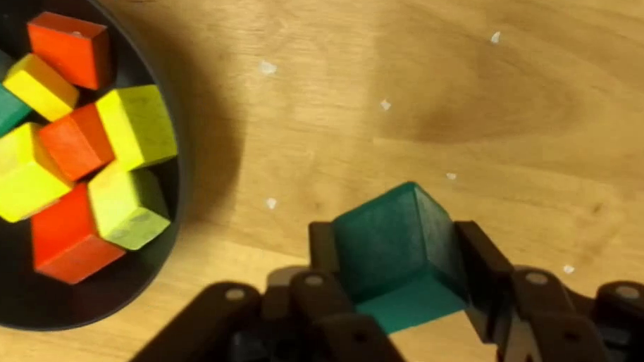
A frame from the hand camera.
(1) Checking: how far is the surface at (x=215, y=68) from my camera right now?
Solution: About 0.272 m.
(2) Now find how far the surface at (x=541, y=191) is from the surface at (x=581, y=25).
Solution: About 0.081 m.
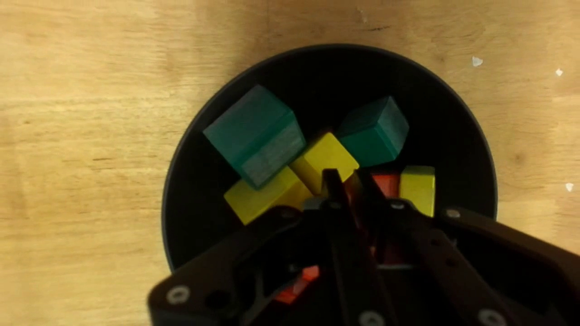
(3) Checking: how far is the surface at (x=563, y=137) from my camera right now?
Solution: About 0.244 m.
(4) Now find how far the surface at (x=39, y=119) is from the surface at (x=152, y=241).
Solution: About 0.103 m.
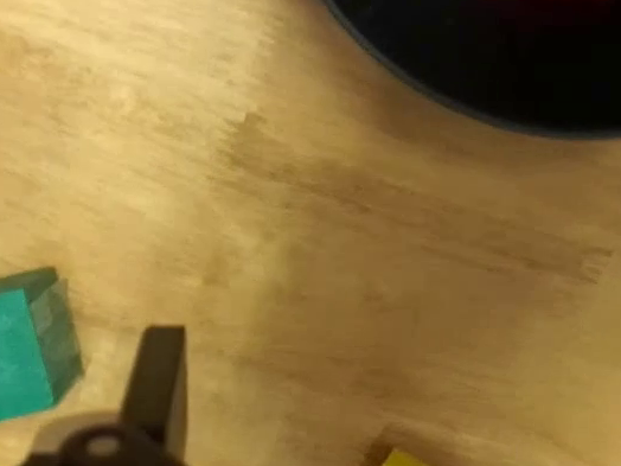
(5) Checking: how far is the surface at (x=6, y=425) from my camera right now?
Solution: About 0.295 m.
(6) Now find how far the surface at (x=6, y=425) is from the surface at (x=138, y=126).
Solution: About 0.113 m.
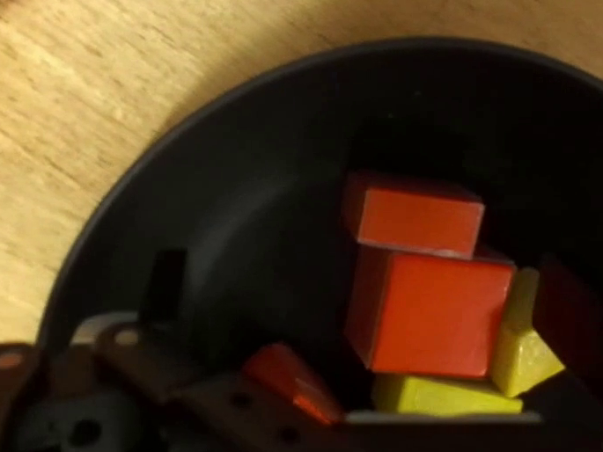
(7) Checking: how far is the surface at (x=205, y=290) from my camera right now?
Solution: About 0.200 m.
(8) Now find how far the surface at (x=523, y=388) is from the surface at (x=356, y=271).
Solution: About 0.058 m.
